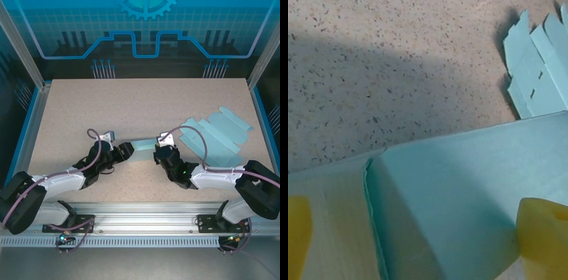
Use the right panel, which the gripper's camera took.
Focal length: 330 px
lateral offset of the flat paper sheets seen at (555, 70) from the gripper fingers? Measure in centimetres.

right 20.3 cm

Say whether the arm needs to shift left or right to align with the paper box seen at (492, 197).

right

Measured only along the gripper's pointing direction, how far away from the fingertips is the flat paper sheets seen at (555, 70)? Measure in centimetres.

36.8 cm

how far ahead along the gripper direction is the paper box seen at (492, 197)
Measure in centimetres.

0.8 cm

